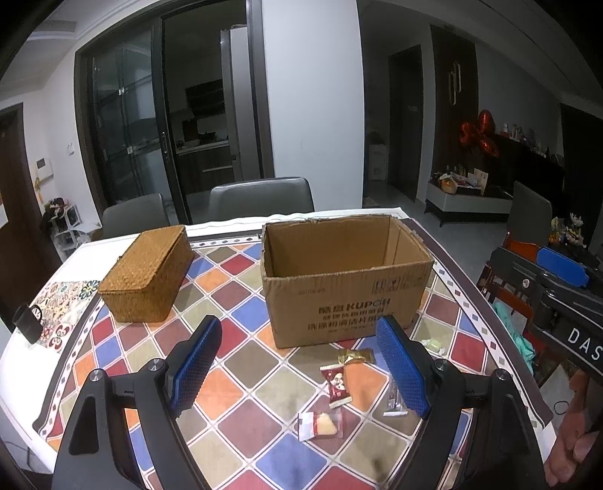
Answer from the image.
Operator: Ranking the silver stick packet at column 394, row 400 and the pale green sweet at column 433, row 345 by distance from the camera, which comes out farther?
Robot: It's the pale green sweet.
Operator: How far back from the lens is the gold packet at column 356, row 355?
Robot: It's roughly 0.321 metres from the lens.
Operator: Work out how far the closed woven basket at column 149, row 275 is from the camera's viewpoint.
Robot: The depth is 0.379 metres.
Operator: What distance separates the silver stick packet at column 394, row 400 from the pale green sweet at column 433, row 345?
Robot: Close to 0.126 metres.
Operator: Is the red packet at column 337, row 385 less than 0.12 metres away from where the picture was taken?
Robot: no
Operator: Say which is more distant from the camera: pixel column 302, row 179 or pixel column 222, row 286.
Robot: Pixel column 302, row 179, by depth.
